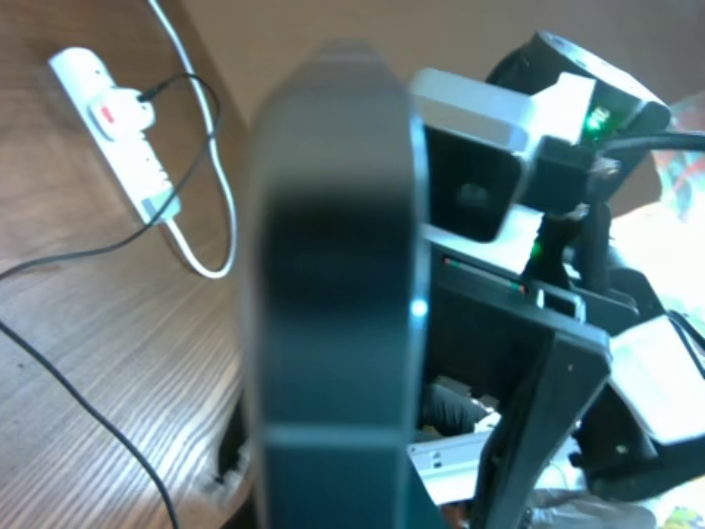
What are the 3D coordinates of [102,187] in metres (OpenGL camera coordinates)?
(-0.269, 0.083, -0.504)

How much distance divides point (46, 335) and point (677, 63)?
3.208 feet

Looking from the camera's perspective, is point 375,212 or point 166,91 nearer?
point 375,212

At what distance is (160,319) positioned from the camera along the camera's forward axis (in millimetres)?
515

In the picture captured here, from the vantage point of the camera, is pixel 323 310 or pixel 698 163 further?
pixel 698 163

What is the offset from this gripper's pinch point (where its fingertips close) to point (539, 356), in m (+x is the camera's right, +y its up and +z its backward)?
(0.063, 0.004, -0.059)

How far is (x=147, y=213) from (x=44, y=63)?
18.3 cm

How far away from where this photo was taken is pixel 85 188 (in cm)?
48.3

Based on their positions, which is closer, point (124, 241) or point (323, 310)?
point (323, 310)

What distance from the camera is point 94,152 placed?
513 mm

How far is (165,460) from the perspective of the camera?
1.485 ft

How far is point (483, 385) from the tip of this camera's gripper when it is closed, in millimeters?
94

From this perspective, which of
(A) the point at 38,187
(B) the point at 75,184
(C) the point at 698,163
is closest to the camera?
(A) the point at 38,187

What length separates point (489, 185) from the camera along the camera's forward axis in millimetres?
137

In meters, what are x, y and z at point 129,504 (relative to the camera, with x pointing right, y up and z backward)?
(-0.191, -0.206, -0.402)

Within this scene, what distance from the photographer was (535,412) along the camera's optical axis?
13.9 cm

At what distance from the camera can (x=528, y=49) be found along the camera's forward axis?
206 millimetres

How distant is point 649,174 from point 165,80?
830 mm

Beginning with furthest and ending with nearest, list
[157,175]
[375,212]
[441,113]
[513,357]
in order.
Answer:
1. [157,175]
2. [513,357]
3. [441,113]
4. [375,212]

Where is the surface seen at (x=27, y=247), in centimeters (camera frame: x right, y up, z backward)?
(-27.8, 1.4, -39.8)

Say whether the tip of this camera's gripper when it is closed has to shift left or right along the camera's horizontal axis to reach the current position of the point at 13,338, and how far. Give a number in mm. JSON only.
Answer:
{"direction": "left", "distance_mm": 260}

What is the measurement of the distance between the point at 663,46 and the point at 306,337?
0.968 meters

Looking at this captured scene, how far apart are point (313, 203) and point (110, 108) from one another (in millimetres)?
529

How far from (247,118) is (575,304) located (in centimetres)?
84.8

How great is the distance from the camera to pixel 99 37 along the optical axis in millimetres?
590

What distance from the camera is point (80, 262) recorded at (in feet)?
1.457

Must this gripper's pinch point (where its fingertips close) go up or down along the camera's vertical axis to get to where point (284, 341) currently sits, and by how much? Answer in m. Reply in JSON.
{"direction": "up", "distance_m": 0.026}
